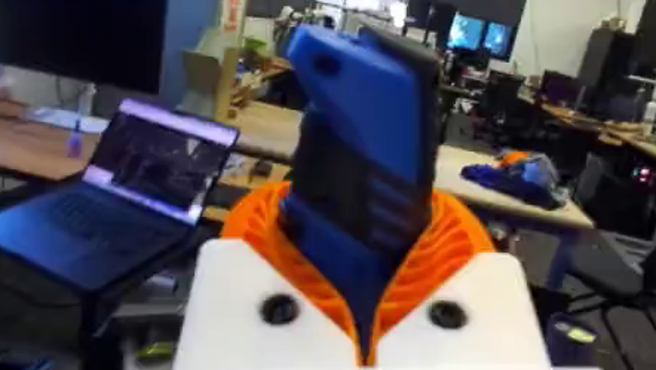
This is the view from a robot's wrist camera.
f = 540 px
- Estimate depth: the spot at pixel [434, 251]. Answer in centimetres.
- 15.8cm
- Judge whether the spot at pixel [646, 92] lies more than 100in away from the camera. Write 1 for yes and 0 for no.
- 1
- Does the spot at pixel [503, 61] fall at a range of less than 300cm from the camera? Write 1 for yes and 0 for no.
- 0
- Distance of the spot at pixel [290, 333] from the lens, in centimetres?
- 13.3cm
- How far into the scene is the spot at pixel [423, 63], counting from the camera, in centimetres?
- 14.9cm
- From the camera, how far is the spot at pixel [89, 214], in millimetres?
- 1028mm
